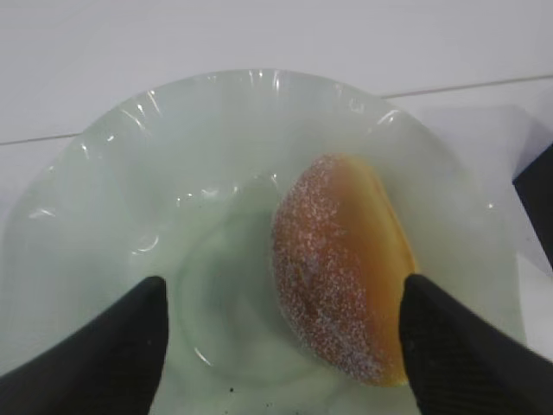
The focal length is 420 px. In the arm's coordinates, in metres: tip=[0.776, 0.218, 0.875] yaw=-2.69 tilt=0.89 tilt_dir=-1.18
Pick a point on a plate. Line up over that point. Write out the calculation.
Plate: at (104, 225)
Where the gripper would land: (264, 360)
Error right in the image ≈ -0.081 m
Error up in the image ≈ 0.056 m
Image right, in the arm's axes = (cos(yaw), sin(yaw)) = (cos(-2.69), sin(-2.69)) = (-0.900, -0.436)
Image up, in the arm's axes = (-sin(yaw), cos(yaw)) = (0.436, -0.900)
Move = error right * image right + error up * image up = -0.081 * (-0.900, -0.436) + 0.056 * (0.436, -0.900) = (0.097, -0.015) m
Target = tip + move = (0.776, 0.218) + (0.097, -0.015) = (0.873, 0.203) m
Length of the move = sqrt(0.097^2 + (-0.015)^2) = 0.098 m
Already lined up (within 0.02 m)? 0.098 >= 0.02, so no
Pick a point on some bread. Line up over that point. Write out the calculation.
Bread: at (341, 264)
Where the gripper would land: (264, 360)
Error right in the image ≈ 0.027 m
Error up in the image ≈ 0.027 m
Image right, in the arm's axes = (cos(yaw), sin(yaw)) = (cos(-2.69), sin(-2.69)) = (-0.900, -0.436)
Image up, in the arm's axes = (-sin(yaw), cos(yaw)) = (0.436, -0.900)
Move = error right * image right + error up * image up = 0.027 * (-0.900, -0.436) + 0.027 * (0.436, -0.900) = (-0.013, -0.036) m
Target = tip + move = (0.776, 0.218) + (-0.013, -0.036) = (0.763, 0.182) m
Length of the move = sqrt((-0.013)^2 + (-0.036)^2) = 0.038 m
Already lined up (within 0.02 m)? 0.038 >= 0.02, so no
